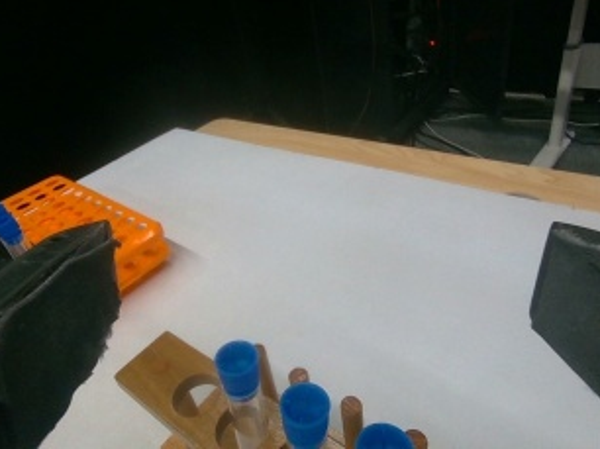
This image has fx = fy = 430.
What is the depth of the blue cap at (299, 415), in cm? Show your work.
True size ≈ 1.5 cm
Opposite edges: (281, 415), (328, 415)
Size in pixels = 328 − 281 = 47 px
Depth = focal length × true size ÷ size in pixels = 430 × 1.5 ÷ 47 = 13.7 cm
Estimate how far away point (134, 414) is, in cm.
29.0
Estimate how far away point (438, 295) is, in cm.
32.7
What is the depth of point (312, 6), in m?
1.49
